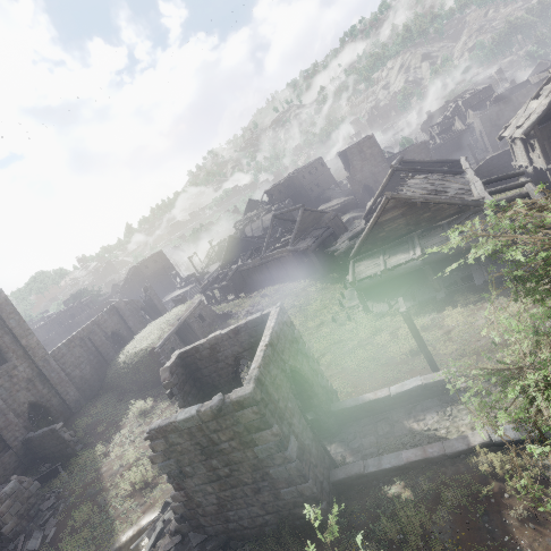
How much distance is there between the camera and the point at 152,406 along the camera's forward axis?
24.1m

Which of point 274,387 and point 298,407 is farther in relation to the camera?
point 298,407

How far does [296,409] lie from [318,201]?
195 feet

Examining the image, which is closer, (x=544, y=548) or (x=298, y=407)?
(x=544, y=548)

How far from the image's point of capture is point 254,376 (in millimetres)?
10885

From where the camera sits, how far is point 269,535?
469 inches

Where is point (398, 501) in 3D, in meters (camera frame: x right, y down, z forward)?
(3.16, 5.90, 9.95)

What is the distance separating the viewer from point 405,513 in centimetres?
985

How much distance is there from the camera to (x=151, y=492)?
16951 millimetres

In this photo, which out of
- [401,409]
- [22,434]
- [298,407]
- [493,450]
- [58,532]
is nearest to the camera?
[493,450]

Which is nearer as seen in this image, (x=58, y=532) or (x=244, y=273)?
(x=58, y=532)

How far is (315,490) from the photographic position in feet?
36.0

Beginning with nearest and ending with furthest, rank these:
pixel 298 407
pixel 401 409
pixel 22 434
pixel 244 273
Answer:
1. pixel 298 407
2. pixel 401 409
3. pixel 22 434
4. pixel 244 273

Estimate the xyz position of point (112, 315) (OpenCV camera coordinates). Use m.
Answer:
(-15.87, 3.95, 34.11)

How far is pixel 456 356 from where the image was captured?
54.6 feet

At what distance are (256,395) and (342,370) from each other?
10.9 m

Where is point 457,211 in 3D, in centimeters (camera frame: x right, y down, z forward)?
(1108, -394, 2331)

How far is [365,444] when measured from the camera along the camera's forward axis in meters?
13.8

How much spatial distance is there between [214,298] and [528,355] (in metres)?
43.6

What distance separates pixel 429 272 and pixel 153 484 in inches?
752

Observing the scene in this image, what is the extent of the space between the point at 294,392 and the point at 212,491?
4.07 meters

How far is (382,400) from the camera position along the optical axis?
47.7 ft

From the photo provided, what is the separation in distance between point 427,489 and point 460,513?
1.02m
